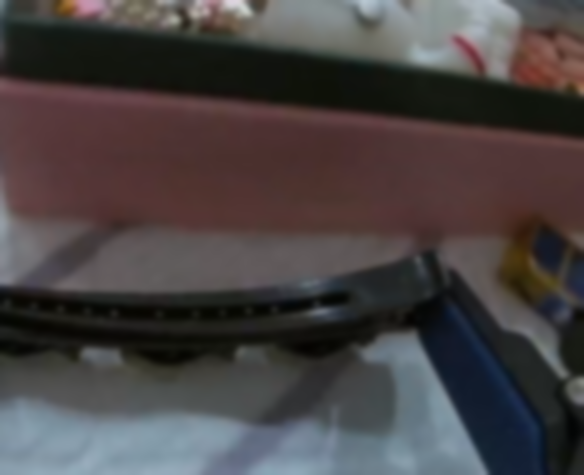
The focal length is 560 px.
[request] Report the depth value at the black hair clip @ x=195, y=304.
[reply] 9.8 centimetres
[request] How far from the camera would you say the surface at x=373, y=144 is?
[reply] 11.4 centimetres
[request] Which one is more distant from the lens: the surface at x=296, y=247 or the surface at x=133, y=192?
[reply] The surface at x=296, y=247
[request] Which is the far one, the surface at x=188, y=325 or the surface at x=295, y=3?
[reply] The surface at x=295, y=3
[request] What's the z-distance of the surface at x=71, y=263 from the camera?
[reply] 11.9 centimetres
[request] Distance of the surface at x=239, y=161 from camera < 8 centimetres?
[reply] No
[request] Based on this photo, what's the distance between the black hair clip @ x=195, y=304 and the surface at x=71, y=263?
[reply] 3.9 centimetres
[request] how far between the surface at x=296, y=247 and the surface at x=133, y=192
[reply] 4.4 centimetres
